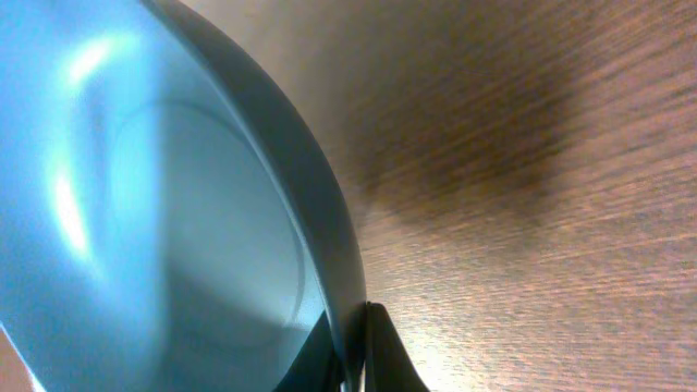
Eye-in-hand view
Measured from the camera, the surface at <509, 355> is 0.139 m away.
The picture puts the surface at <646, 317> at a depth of 0.105 m.
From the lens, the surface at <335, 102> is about 0.185 m away.
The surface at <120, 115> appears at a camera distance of 0.144 m.
